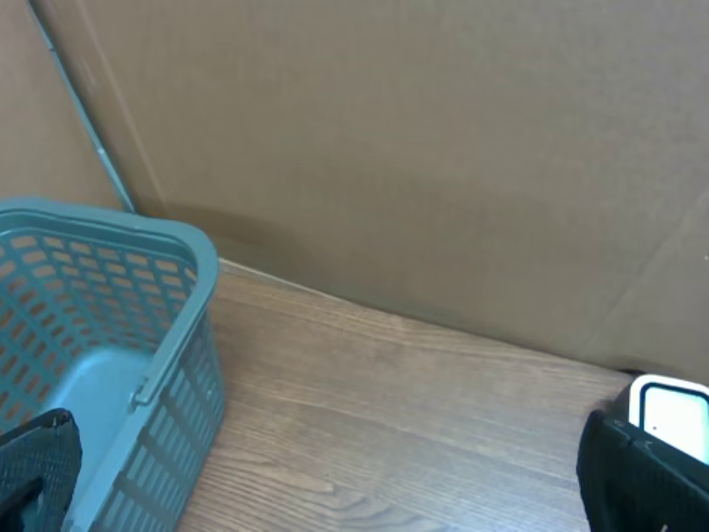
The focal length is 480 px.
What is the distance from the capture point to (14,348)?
0.533m

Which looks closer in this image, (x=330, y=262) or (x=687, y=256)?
(x=687, y=256)

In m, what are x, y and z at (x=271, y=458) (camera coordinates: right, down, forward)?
(-0.103, 0.237, 0.582)

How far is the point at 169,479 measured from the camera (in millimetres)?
434

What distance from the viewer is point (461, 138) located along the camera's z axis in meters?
0.486

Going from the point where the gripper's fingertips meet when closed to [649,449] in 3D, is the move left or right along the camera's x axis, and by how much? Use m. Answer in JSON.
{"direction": "right", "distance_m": 0.055}

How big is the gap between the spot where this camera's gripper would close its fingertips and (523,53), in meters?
0.402

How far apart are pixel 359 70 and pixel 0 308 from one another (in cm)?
46.8

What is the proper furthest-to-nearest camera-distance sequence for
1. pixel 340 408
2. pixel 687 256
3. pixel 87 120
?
pixel 87 120 > pixel 340 408 > pixel 687 256

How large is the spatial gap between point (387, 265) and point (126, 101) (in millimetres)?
419

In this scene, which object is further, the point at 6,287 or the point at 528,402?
the point at 528,402

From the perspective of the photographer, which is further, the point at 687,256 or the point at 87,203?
the point at 87,203

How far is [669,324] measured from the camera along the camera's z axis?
1.872 ft

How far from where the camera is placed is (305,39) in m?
0.465

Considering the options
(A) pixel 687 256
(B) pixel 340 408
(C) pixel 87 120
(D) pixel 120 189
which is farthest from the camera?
(D) pixel 120 189

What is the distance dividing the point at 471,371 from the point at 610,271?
0.217 m

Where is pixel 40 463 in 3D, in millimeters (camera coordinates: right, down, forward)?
(-51, 32, 74)

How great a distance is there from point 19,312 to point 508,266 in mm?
582

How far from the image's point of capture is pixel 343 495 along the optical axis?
55.7 centimetres

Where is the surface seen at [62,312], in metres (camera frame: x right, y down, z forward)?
(-0.367, 0.059, 0.576)

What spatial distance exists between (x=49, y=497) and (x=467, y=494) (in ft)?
1.839

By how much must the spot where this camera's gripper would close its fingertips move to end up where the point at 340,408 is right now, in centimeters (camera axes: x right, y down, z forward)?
(-1.2, 15.2, 53.0)

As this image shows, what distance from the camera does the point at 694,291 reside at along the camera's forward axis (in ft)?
1.720

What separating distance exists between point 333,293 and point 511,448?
1.098 feet

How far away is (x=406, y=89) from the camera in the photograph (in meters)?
0.466

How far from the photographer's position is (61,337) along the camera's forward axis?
60.0 cm

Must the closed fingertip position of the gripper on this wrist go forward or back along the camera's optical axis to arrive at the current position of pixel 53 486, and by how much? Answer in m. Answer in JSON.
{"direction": "back", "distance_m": 0.017}
